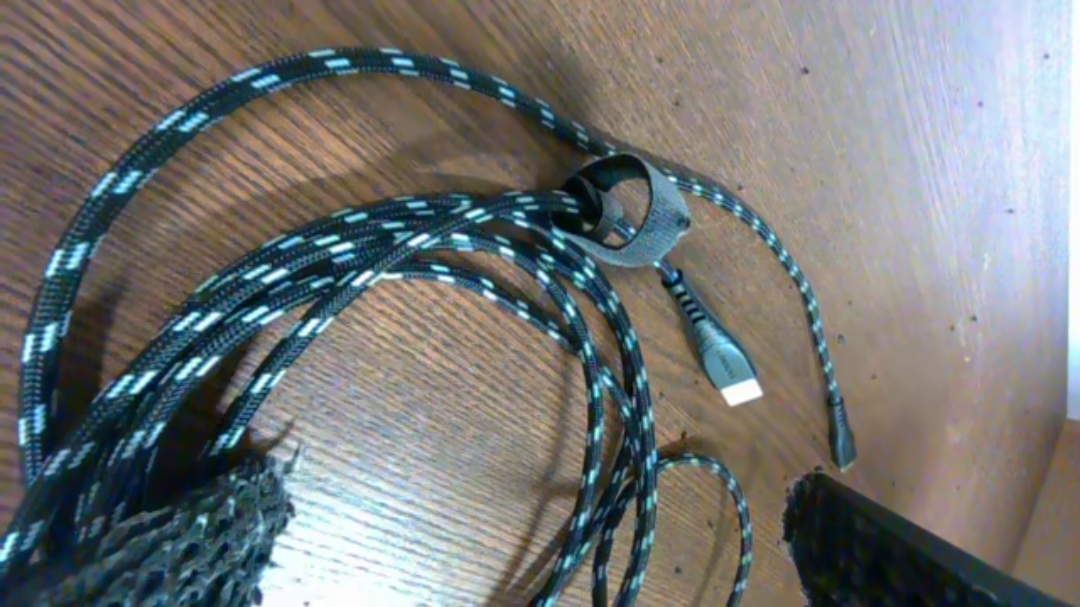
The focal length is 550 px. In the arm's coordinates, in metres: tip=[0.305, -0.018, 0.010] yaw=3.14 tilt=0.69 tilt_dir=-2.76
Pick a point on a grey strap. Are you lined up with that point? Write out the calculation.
Grey strap: pixel (628, 208)
Spot straight below the gripper: (452, 433)
Gap right in the image: about 0.050 m
Gap up in the image: about 0.048 m
Image right, in the arm's axes = (cos(yaw), sin(yaw)) = (cos(3.14), sin(3.14)) = (-1.000, 0.002)
Image up, in the arm's axes = (-sin(yaw), cos(yaw)) = (-0.002, -1.000)
Move = gap right * image right + gap up * image up = 0.050 * (-1.000, 0.002) + 0.048 * (-0.002, -1.000) = (-0.050, -0.048) m
Target = tip + move = (0.305, -0.018) + (-0.050, -0.048) = (0.255, -0.066) m
Distance to move = sqrt((-0.050)^2 + (-0.048)^2) = 0.069 m
Lined up (within 0.02 m)? 0.069 >= 0.02, so no
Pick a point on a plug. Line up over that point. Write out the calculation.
Plug: pixel (729, 370)
Spot straight below the gripper: (452, 433)
Gap right in the image: about 0.095 m
Gap up in the image: about -0.003 m
Image right, in the arm's axes = (cos(yaw), sin(yaw)) = (cos(3.14), sin(3.14)) = (-1.000, 0.002)
Image up, in the arm's axes = (-sin(yaw), cos(yaw)) = (-0.002, -1.000)
Move = gap right * image right + gap up * image up = 0.095 * (-1.000, 0.002) + (-0.003) * (-0.002, -1.000) = (-0.095, 0.003) m
Target = tip + move = (0.305, -0.018) + (-0.095, 0.003) = (0.210, -0.015) m
Distance to move = sqrt((-0.095)^2 + 0.003^2) = 0.095 m
Lined up already (within 0.02 m)? 0.095 >= 0.02, so no
